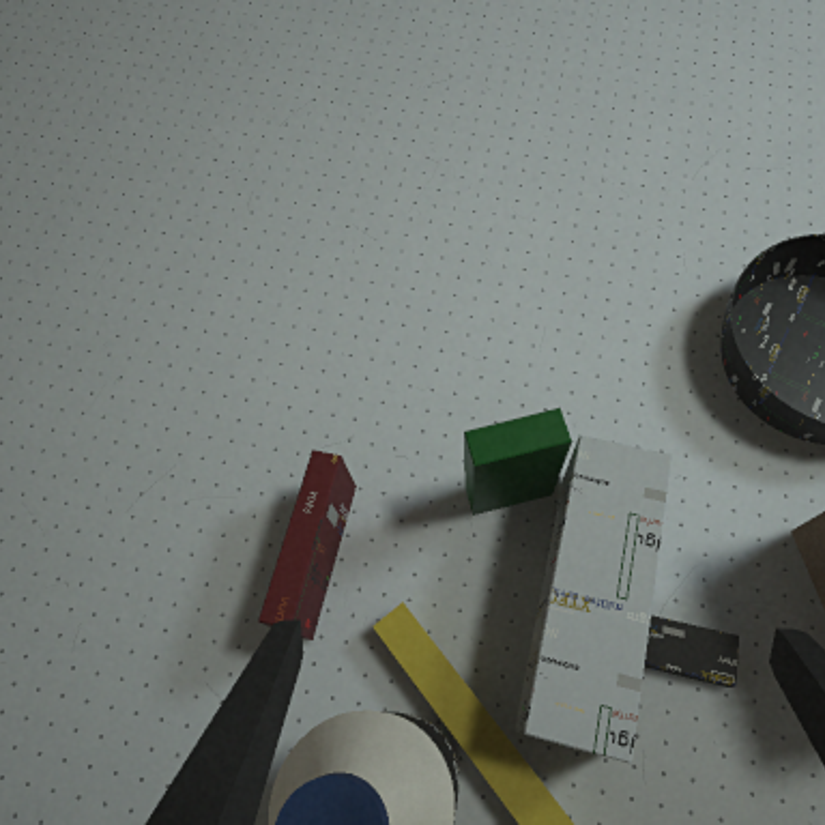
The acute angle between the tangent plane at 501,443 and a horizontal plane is 1°.
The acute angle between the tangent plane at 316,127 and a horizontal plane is 0°.
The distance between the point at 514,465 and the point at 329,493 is 10.0 cm.
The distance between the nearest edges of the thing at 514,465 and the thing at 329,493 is 6.7 cm.
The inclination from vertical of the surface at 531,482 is 0°.
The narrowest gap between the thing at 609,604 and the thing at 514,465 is 0.4 cm.
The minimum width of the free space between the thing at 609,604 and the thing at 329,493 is 12.0 cm.
